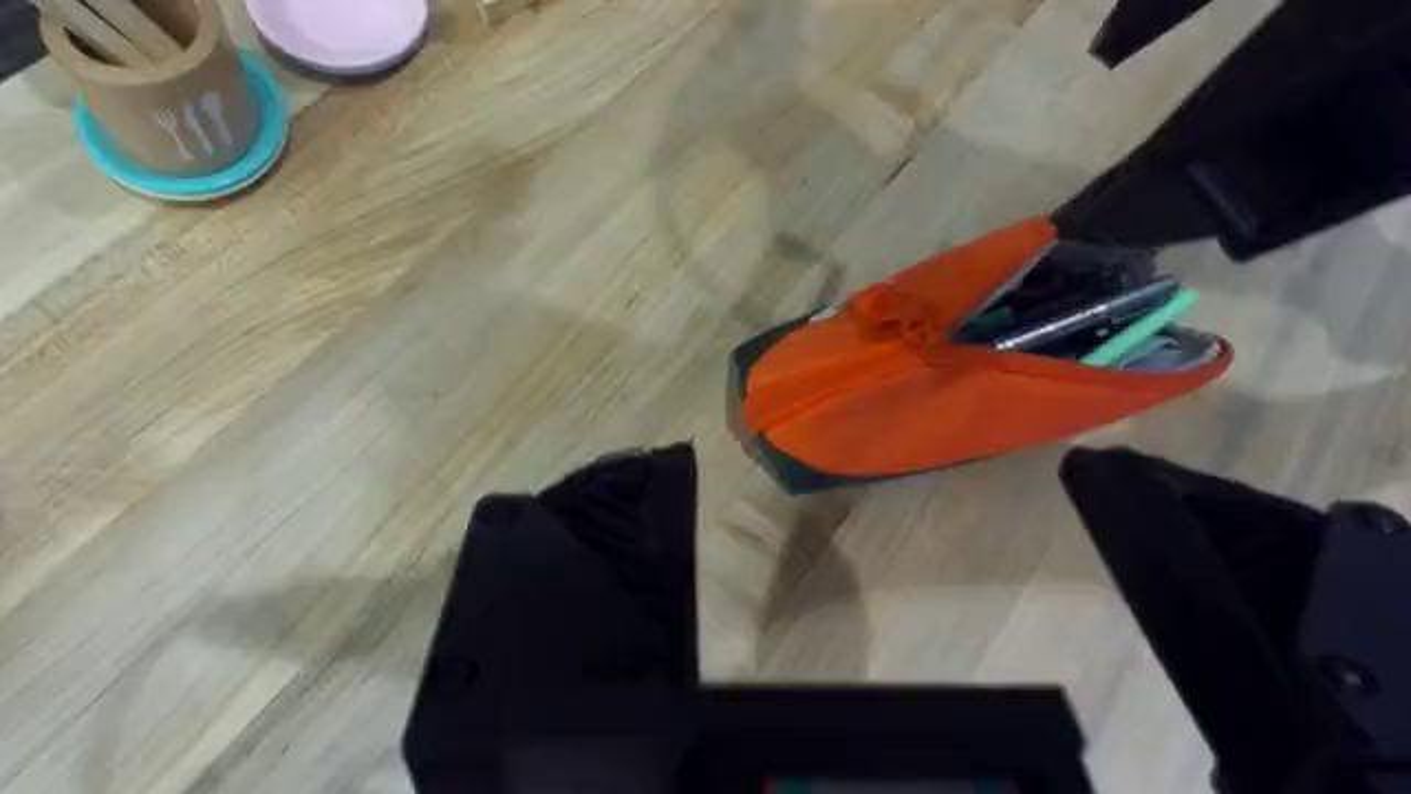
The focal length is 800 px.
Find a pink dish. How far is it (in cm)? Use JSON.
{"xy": [349, 36], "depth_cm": 37.9}
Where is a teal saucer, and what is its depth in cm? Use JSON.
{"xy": [212, 186], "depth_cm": 33.9}
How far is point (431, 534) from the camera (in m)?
0.334
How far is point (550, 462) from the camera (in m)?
0.355
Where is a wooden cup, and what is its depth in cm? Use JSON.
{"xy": [173, 109], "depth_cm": 30.3}
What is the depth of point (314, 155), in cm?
36.9
